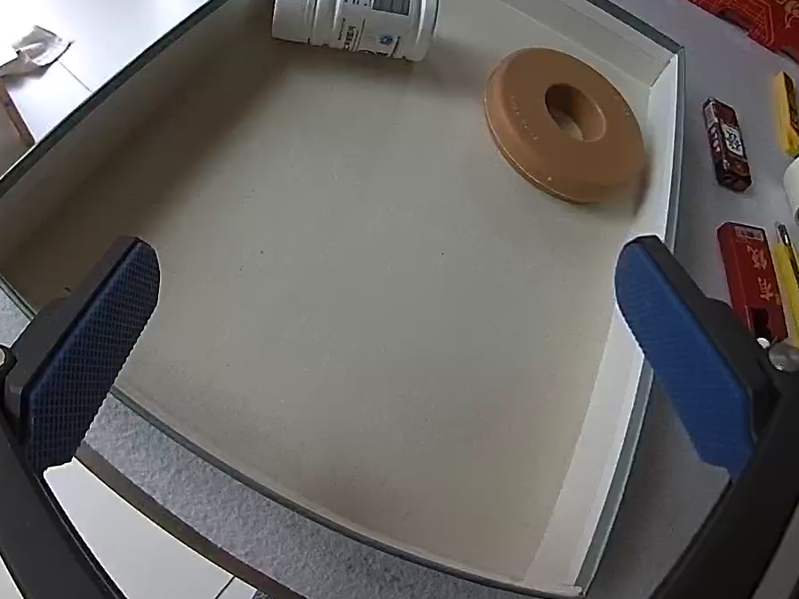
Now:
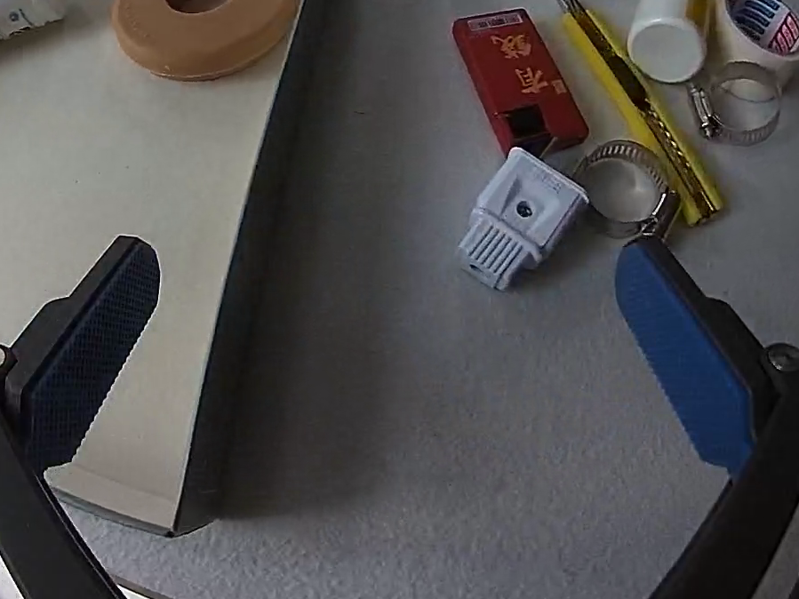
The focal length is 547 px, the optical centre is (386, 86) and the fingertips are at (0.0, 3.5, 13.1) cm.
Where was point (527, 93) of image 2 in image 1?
[763, 299]
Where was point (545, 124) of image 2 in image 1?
[768, 325]
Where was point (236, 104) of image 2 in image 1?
[587, 235]
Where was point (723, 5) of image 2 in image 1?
out of view
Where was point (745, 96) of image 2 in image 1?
out of view
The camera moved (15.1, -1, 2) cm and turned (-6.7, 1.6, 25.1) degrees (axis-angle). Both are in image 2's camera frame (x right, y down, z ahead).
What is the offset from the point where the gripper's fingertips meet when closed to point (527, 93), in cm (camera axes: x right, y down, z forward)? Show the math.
Match in image 1: (763, 299)
Lens distortion: too large to triangulate
Depth: about 20.1 cm
Right of the camera = (x - centre x) * depth / focal length = (527 - 386) * 20.1 / 547 = 5.2 cm
Down from the camera = (y - centre y) * depth / focal length = (93 - 86) * 20.1 / 547 = 0.3 cm
From the fingertips = (right, down, depth) - fingertips = (5.2, 0.3, 20.1) - (0.0, 3.5, 13.1) = (5.2, -3.2, 7.0) cm
Would closing now pinch that exact spot? no
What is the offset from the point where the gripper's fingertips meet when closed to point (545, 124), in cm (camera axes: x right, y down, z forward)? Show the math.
Match in image 1: (768, 325)
Lens distortion: too large to triangulate
Depth: about 19.3 cm
Right of the camera: about 5.8 cm
Down from the camera: about 1.4 cm
From the fingertips = (right, down, depth) - fingertips = (5.8, 1.4, 19.3) - (0.0, 3.5, 13.1) = (5.8, -2.1, 6.2) cm
Would closing now pinch that exact spot? no
